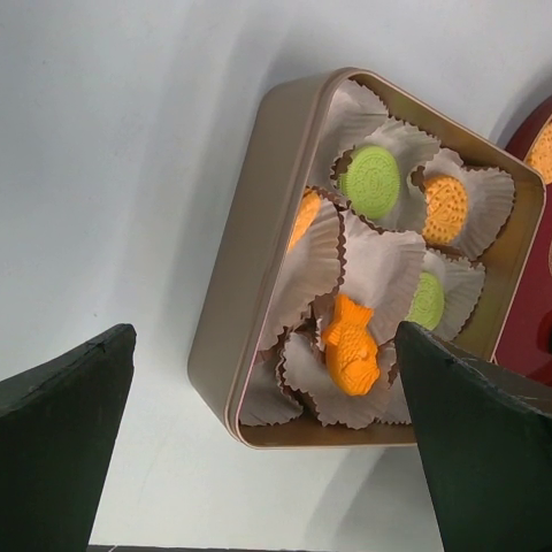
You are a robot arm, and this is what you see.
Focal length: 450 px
### How far left or right of the fingertips is the dimpled orange-tan round near (445, 194) (inches)? A rough figure will do.
Something like 5 inches to the right.

### How far the fingers are from the green embossed round near (369, 183) (inches)? A rough figure will do.
6 inches from the fingertips.

### Along the direction of approach, how far does the dimpled orange-tan round near (445, 194) lie ahead of the tips (inches)? A rough figure will do.
Something like 6 inches.

